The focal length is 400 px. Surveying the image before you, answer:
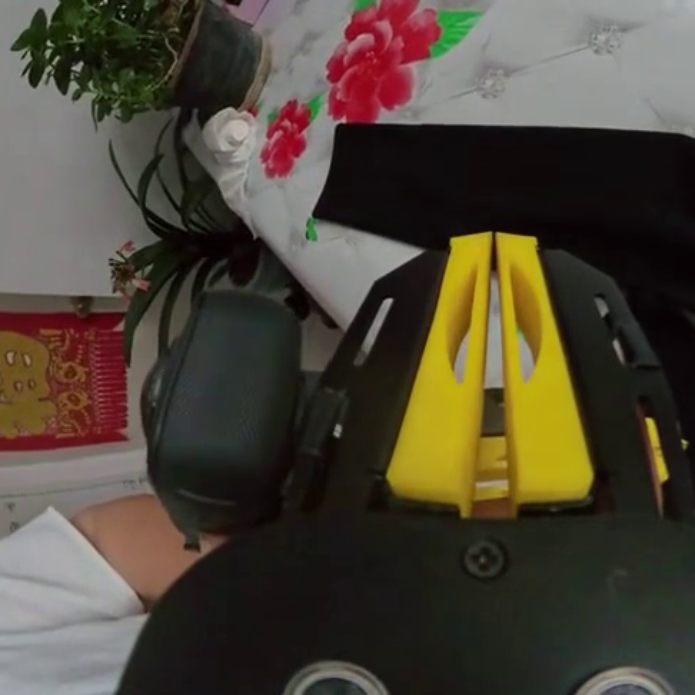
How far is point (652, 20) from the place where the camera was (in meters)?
0.195

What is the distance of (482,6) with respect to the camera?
322 mm

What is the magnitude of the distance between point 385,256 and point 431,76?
22.3 centimetres

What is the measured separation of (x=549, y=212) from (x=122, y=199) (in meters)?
1.161

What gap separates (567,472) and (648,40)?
382 mm

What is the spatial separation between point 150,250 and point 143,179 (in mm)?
283

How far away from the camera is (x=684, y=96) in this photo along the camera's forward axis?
19.6 centimetres

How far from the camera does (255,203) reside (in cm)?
68.3

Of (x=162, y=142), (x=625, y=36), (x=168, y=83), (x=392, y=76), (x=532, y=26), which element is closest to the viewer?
(x=625, y=36)

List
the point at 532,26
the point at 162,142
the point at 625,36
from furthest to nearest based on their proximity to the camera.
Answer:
the point at 162,142
the point at 532,26
the point at 625,36

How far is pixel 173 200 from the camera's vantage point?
1126mm

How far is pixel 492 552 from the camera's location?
5.1 cm

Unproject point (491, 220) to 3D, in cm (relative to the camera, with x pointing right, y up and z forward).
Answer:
(13.4, 11.8, 34.7)

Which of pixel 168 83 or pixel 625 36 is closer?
pixel 625 36

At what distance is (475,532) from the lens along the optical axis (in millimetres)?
53

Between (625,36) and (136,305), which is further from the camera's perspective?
(136,305)

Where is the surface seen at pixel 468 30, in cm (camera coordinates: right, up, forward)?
(11.7, 35.3, 34.1)

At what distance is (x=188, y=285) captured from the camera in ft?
4.567

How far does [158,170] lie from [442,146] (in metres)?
0.999

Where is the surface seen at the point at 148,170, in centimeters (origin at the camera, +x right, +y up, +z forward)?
(-53.7, 40.7, 92.8)

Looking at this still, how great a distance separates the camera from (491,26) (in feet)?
1.046

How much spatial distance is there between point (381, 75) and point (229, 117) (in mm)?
378

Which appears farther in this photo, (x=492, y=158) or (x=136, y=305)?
(x=136, y=305)
